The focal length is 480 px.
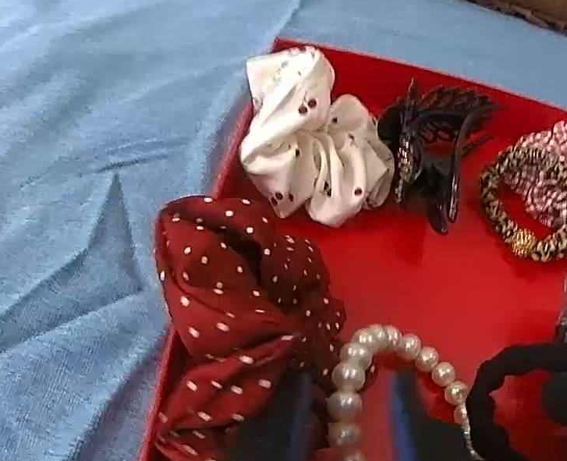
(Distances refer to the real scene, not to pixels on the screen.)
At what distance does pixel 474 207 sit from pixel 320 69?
110 mm

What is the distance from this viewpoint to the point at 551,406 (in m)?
0.13

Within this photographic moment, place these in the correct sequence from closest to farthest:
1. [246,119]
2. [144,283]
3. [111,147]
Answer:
[144,283] → [246,119] → [111,147]

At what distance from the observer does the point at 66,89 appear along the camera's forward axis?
0.880 ft

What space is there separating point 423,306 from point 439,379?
0.123 feet

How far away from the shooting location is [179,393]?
11.3 centimetres

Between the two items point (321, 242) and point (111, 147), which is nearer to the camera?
point (321, 242)

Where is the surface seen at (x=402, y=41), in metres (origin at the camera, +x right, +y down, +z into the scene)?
(0.091, -0.152, 0.353)

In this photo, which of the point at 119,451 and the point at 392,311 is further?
the point at 392,311

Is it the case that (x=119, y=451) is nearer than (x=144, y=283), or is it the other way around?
(x=119, y=451)

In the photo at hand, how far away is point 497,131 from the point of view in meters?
0.27

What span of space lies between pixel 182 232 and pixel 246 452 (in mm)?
63

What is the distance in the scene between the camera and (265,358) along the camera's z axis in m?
0.11

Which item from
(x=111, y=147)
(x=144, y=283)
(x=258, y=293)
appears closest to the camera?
(x=258, y=293)

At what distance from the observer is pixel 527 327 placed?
189 mm

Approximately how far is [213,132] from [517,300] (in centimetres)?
17.5

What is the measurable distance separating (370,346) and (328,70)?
112mm

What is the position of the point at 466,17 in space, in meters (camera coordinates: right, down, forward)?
(0.172, -0.213, 0.414)

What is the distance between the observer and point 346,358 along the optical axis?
0.14m

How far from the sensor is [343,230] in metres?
0.21

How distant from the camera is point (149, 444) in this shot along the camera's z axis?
0.11m

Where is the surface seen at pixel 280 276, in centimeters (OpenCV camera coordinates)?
(-0.1, 1.3, 13.6)
